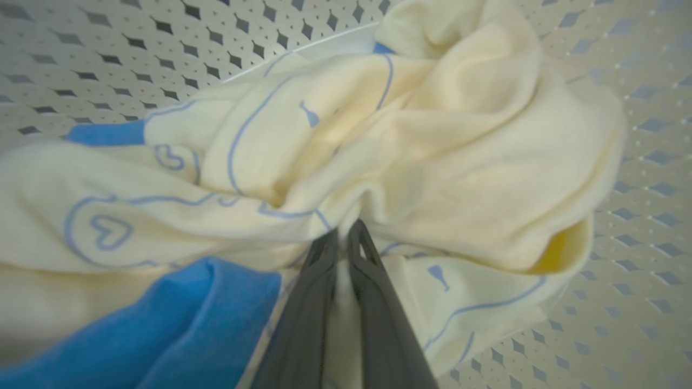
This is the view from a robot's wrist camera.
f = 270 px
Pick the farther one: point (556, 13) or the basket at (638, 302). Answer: the basket at (638, 302)
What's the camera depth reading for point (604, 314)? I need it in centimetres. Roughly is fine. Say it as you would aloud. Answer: fifteen centimetres
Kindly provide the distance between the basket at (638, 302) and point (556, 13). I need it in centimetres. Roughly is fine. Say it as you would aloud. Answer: seventeen centimetres
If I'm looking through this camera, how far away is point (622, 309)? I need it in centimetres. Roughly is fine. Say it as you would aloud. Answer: fifteen centimetres
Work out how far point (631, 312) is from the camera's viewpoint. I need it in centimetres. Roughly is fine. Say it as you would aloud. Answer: fifteen centimetres
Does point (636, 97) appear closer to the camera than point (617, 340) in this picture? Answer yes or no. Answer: yes
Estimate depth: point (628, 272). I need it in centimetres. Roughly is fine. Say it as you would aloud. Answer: fifteen centimetres
